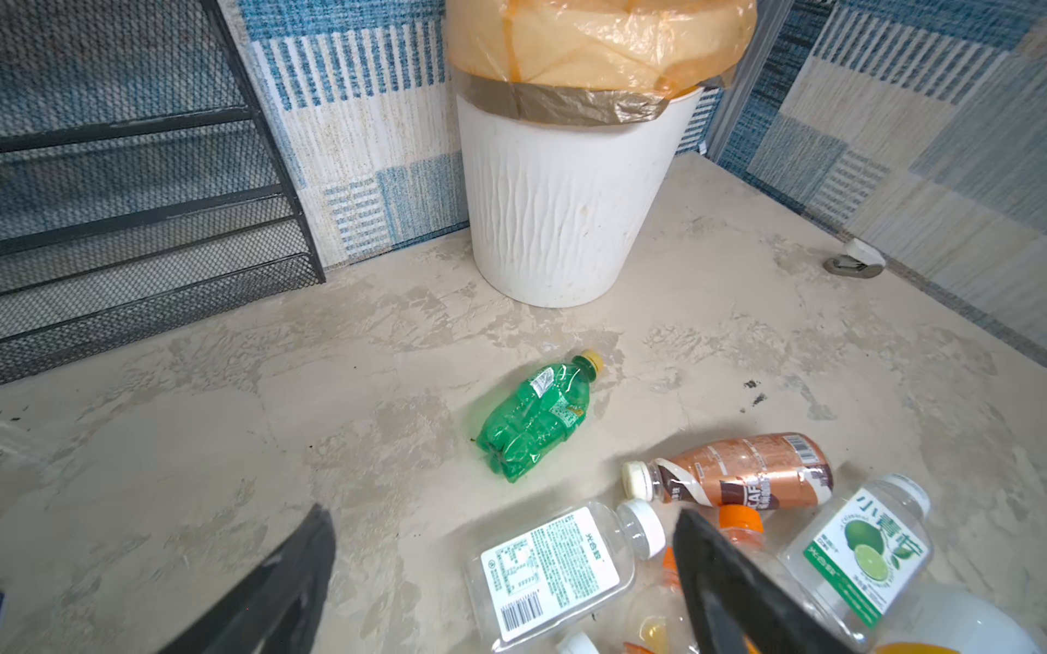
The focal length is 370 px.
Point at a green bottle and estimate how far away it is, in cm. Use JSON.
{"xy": [540, 416], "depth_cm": 34.8}
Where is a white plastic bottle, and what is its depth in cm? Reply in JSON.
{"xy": [554, 568], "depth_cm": 27.3}
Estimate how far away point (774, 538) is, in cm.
32.7
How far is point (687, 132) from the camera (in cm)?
73.8
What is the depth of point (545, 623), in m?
0.254
